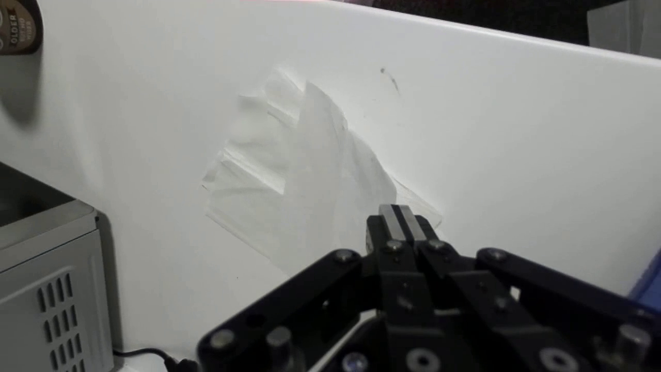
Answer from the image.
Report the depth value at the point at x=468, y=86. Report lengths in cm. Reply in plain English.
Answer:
The camera is separated from the point at x=468, y=86 by 24.0 cm.
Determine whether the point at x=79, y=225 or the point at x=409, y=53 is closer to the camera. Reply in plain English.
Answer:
Weighing the point at x=79, y=225 against the point at x=409, y=53 for camera distance, the nearer is the point at x=409, y=53.
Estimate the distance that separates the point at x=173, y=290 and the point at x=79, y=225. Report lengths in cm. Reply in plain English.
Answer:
The straight-line distance between the point at x=173, y=290 and the point at x=79, y=225 is 13.4 cm.
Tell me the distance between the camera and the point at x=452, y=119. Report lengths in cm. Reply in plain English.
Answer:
The distance between the lens and the point at x=452, y=119 is 25.1 cm.
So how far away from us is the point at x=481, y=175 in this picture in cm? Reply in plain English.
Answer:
The point at x=481, y=175 sits 25.5 cm from the camera.
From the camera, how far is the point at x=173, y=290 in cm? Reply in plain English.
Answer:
The point at x=173, y=290 has a depth from the camera of 45.2 cm.
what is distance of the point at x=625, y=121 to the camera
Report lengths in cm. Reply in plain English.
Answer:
Measured from the camera, the point at x=625, y=121 is 21.3 cm away.
